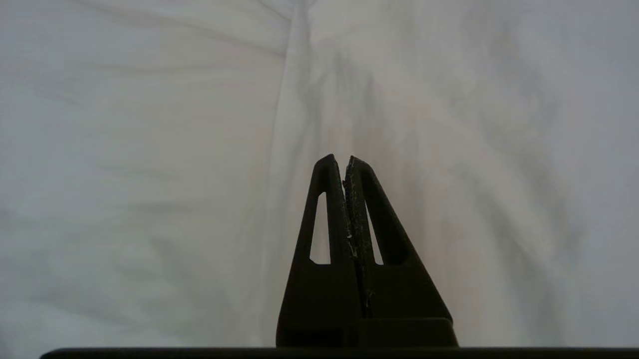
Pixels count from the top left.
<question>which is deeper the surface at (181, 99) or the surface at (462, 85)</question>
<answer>surface at (181, 99)</answer>
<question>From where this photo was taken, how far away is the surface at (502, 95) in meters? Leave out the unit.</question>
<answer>0.224</answer>
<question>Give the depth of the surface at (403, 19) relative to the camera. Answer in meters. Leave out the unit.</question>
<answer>0.244</answer>
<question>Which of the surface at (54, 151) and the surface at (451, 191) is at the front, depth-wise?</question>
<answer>surface at (451, 191)</answer>
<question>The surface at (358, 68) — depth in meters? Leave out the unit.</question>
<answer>0.238</answer>
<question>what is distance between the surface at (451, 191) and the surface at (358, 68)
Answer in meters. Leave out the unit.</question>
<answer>0.111</answer>
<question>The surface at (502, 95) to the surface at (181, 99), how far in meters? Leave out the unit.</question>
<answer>0.248</answer>
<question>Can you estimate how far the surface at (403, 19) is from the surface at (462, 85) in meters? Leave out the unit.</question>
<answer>0.069</answer>
